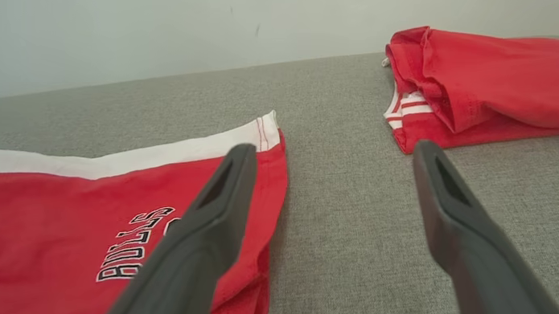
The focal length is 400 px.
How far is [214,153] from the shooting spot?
285 mm

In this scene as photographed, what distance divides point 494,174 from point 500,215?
0.03 m

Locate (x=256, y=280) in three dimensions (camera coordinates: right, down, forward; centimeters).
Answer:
(-0.9, 5.6, 19.4)

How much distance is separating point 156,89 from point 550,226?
37.4 cm

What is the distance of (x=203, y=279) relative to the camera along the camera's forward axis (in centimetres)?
8.1

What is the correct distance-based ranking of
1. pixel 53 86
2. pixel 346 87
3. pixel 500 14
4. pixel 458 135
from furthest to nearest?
pixel 53 86 > pixel 500 14 > pixel 346 87 > pixel 458 135

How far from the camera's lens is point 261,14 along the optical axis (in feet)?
1.85

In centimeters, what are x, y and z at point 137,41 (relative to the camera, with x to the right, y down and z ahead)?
(-20.4, -17.1, 60.9)

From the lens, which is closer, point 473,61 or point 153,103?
point 473,61

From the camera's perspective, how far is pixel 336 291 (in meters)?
0.21

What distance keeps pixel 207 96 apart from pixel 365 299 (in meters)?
0.26

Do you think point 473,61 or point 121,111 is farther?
point 121,111

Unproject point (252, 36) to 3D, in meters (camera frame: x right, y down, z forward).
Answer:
(-0.038, -0.177, 0.584)

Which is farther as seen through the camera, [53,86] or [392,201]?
[53,86]

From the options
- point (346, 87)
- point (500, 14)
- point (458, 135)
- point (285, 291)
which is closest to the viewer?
point (285, 291)

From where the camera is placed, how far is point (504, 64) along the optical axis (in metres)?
0.29

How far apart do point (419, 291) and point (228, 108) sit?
0.23 meters

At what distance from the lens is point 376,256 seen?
216 millimetres

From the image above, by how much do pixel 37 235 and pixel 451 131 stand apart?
255mm

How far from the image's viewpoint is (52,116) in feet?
1.38

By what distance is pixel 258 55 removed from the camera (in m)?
0.60

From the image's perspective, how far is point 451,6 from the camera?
519 mm

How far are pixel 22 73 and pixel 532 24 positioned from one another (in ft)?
2.55
